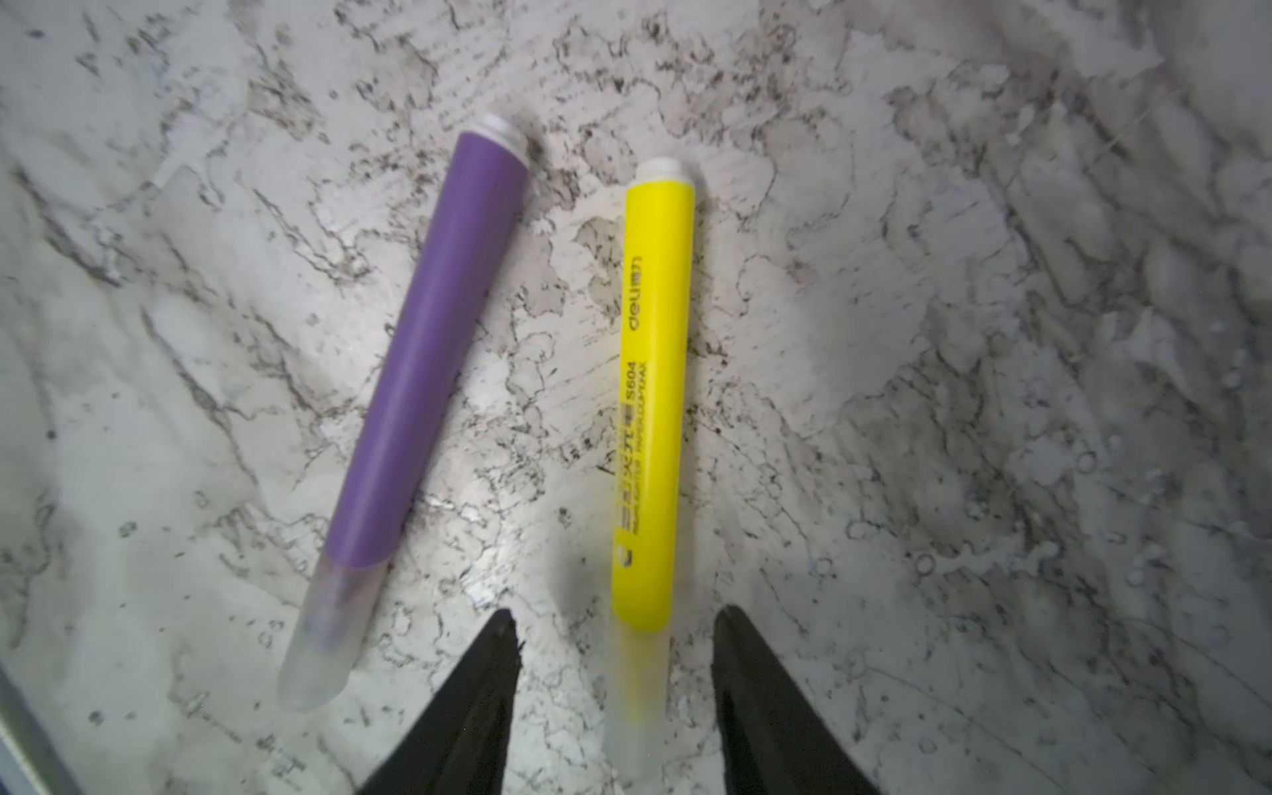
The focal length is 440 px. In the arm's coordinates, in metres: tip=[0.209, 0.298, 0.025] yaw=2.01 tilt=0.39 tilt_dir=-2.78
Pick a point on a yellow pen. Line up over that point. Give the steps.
Yellow pen: pixel (654, 384)
Going straight down, the gripper lands at: (622, 618)
Gap right in the image ≈ 0.006 m
Gap up in the image ≈ 0.051 m
Image right, in the arm's axes = (cos(yaw), sin(yaw)) = (cos(2.01), sin(2.01)) = (-0.425, 0.905)
Image up, in the arm's axes = (-sin(yaw), cos(yaw)) = (-0.905, -0.425)
Move = gap right × image right + gap up × image up = 0.006 × (-0.425, 0.905) + 0.051 × (-0.905, -0.425) = (-0.049, -0.016) m
New position = tip + move = (0.209, 0.298) + (-0.049, -0.016) = (0.160, 0.282) m
Length of the move = √((-0.049)² + (-0.016)²) = 0.052 m
Already lined up (within 0.02 m)? 0.052 ≥ 0.02, so no
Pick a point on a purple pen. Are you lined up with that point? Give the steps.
Purple pen: pixel (426, 344)
Going straight down, the gripper lands at: (622, 618)
Gap right in the image ≈ -0.043 m
Gap up in the image ≈ 0.059 m
Image right, in the arm's axes = (cos(yaw), sin(yaw)) = (cos(2.01), sin(2.01)) = (-0.425, 0.905)
Image up, in the arm's axes = (-sin(yaw), cos(yaw)) = (-0.905, -0.425)
Move = gap right × image right + gap up × image up = -0.043 × (-0.425, 0.905) + 0.059 × (-0.905, -0.425) = (-0.035, -0.064) m
New position = tip + move = (0.209, 0.298) + (-0.035, -0.064) = (0.174, 0.234) m
Length of the move = √((-0.035)² + (-0.064)²) = 0.073 m
Lined up (within 0.02 m)? 0.073 ≥ 0.02, so no
